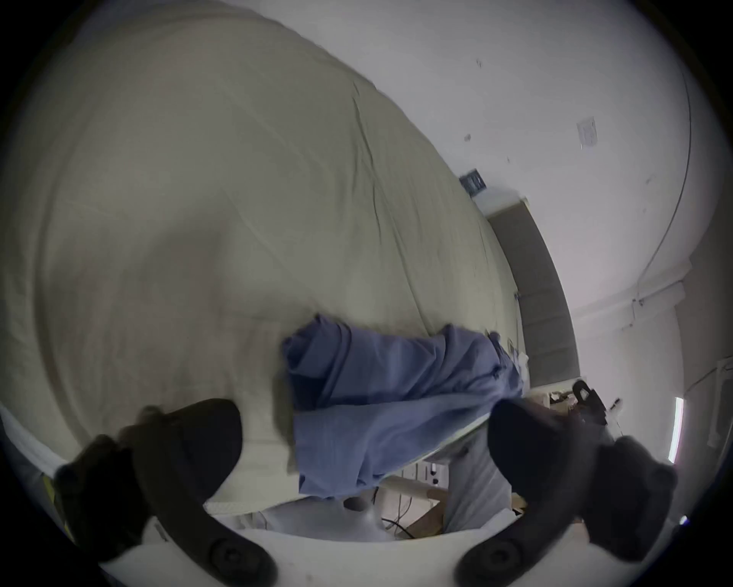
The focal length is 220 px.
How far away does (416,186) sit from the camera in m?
0.411

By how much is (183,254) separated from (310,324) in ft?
0.319

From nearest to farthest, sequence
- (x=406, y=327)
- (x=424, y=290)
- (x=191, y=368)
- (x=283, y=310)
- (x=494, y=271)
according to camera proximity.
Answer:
(x=191, y=368) < (x=283, y=310) < (x=406, y=327) < (x=424, y=290) < (x=494, y=271)

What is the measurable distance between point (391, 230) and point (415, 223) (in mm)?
87

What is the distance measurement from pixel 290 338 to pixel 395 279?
150 mm

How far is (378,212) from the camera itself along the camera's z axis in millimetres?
265

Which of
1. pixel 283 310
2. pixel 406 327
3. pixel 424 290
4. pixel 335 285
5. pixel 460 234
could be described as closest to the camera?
pixel 283 310

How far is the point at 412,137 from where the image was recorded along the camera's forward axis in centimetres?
58.5

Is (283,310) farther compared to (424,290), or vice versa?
(424,290)

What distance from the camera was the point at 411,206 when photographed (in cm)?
35.2

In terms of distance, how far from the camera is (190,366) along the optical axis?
87mm

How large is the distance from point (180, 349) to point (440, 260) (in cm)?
38.7

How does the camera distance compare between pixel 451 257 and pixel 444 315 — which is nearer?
pixel 444 315

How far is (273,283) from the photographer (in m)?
0.140

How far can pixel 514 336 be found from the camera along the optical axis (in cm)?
85.3

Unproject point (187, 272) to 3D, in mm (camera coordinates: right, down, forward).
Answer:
(-105, -13, 98)

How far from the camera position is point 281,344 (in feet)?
0.434

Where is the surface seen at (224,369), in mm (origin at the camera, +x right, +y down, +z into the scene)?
(-81, 42, 101)

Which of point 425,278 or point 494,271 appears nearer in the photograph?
point 425,278

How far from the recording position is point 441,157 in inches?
39.45

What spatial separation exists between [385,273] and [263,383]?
170 millimetres

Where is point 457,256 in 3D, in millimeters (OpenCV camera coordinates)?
(210, -87, 471)

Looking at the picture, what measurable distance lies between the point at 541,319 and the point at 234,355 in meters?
1.224
